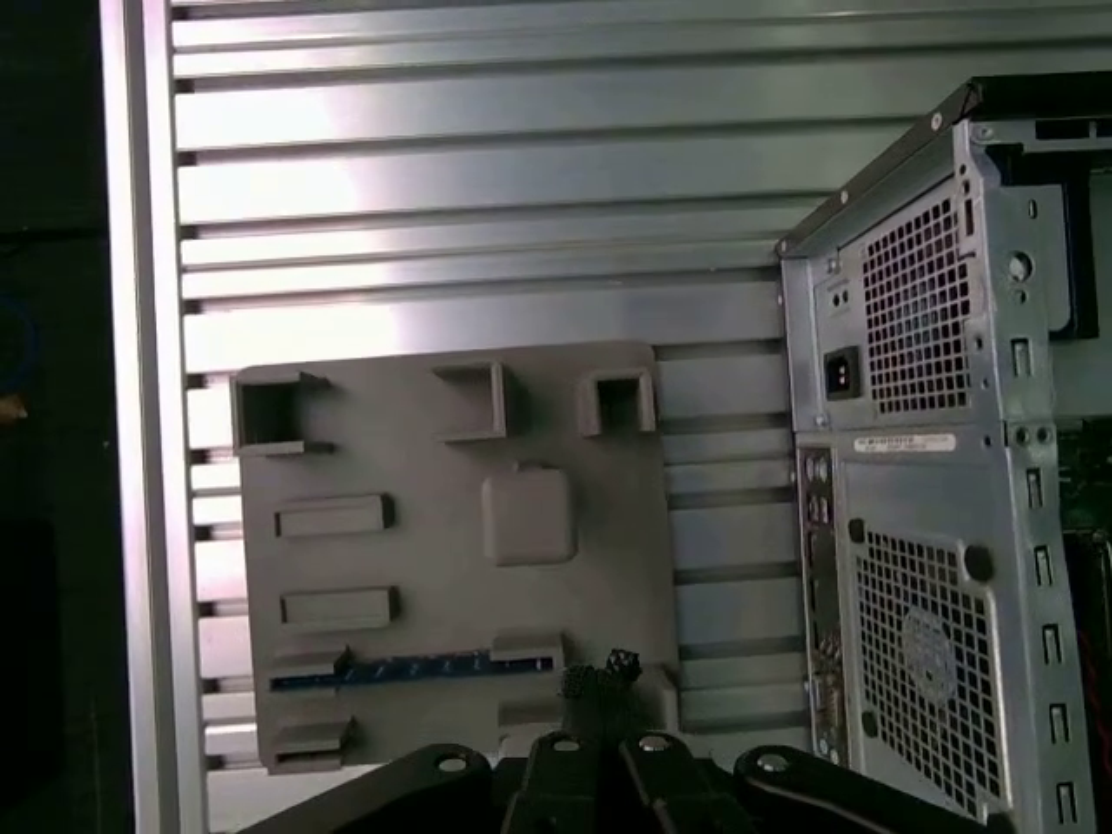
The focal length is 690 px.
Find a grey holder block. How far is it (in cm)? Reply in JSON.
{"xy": [615, 398], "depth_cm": 34.6}
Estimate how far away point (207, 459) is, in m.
0.358
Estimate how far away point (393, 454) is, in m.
0.351
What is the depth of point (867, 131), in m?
0.370
